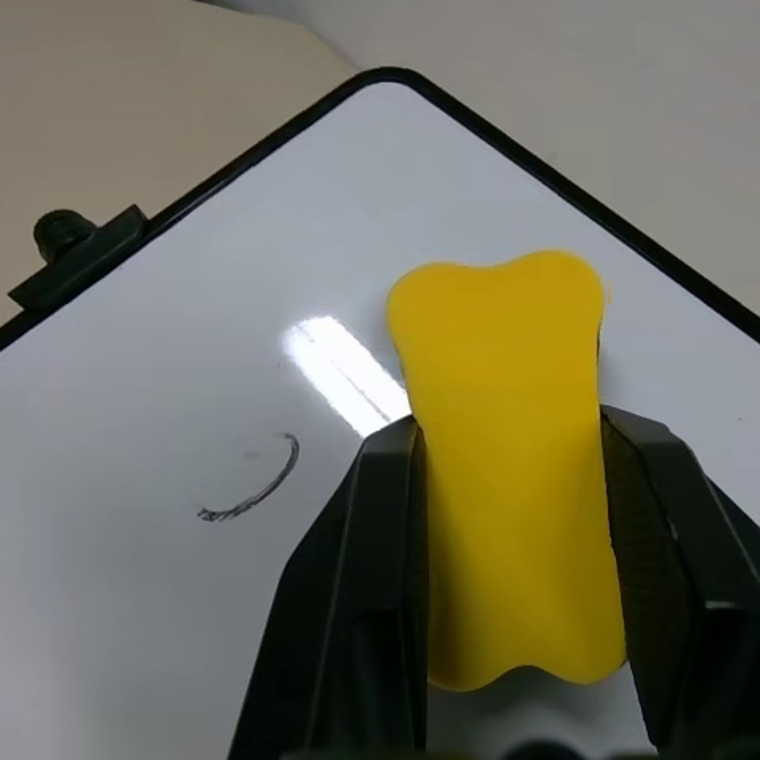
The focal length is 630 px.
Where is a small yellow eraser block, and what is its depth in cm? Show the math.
Location: (496, 341)
Edge pixels: (493, 266), (517, 666)
Span in the image = sqrt((517 - 493)**2 + (666 - 266)**2) = 401 px
Physical span ~ 6.2 cm
Depth = focal length * physical span / span in the image = 630 * 6.2 / 401 = 9.7 cm
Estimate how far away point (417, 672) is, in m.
0.066
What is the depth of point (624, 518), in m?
0.085
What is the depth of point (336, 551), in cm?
6.9
